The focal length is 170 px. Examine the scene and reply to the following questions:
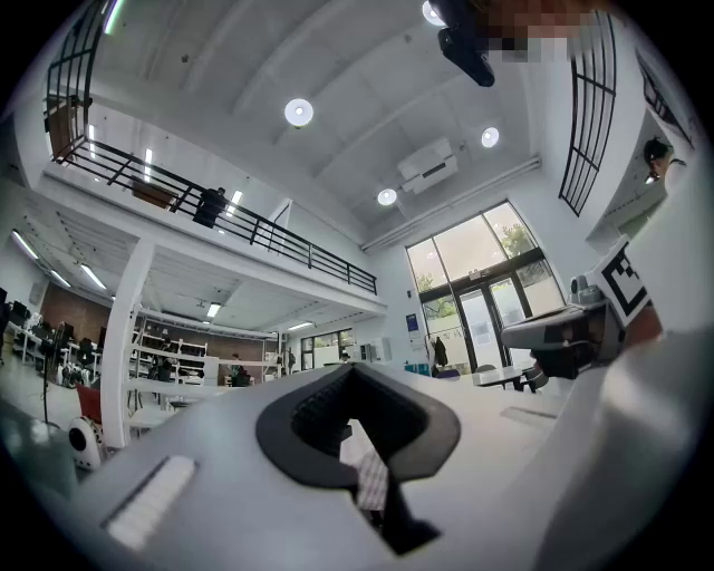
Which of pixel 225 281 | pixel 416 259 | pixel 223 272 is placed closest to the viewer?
pixel 223 272

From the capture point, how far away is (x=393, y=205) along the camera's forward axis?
5733 mm

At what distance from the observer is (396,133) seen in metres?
3.55

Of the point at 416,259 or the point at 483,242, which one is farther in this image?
the point at 416,259

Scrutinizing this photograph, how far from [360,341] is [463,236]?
4.71 m

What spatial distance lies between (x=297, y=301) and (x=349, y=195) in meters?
3.85

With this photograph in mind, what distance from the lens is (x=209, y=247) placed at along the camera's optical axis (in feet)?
6.21

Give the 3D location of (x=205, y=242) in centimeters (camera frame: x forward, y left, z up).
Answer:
(186.1, 204.5, 55.7)

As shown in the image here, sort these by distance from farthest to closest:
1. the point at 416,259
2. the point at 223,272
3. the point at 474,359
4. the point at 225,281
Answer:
the point at 416,259 → the point at 474,359 → the point at 225,281 → the point at 223,272

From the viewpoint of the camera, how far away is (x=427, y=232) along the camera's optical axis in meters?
5.26

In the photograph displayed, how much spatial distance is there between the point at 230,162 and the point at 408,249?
18.424ft

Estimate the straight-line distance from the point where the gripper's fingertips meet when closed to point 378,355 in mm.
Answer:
4970

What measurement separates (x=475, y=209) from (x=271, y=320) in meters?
7.71

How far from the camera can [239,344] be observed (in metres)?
6.12

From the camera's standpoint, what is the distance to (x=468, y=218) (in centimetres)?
452.6

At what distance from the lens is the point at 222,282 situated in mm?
2859

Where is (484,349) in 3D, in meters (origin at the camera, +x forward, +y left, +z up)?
(3.413, -3.302, -1.689)

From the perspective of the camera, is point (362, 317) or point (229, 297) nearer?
point (229, 297)

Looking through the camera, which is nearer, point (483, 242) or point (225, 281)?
point (225, 281)

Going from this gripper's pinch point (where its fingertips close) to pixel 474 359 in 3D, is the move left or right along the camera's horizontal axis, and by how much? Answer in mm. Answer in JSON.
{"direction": "right", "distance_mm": 3060}

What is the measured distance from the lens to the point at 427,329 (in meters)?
4.44

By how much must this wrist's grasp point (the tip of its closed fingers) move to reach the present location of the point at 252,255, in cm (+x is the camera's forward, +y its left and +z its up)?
(222.2, 154.2, 46.1)

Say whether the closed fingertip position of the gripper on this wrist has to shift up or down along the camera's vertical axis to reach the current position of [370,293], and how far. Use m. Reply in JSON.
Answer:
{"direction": "down", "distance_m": 0.267}

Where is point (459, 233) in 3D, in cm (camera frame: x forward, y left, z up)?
(463.0, -331.2, 153.2)

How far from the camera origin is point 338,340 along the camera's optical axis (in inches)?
255.85

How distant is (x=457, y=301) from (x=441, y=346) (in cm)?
130.3

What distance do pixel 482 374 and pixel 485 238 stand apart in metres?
4.13
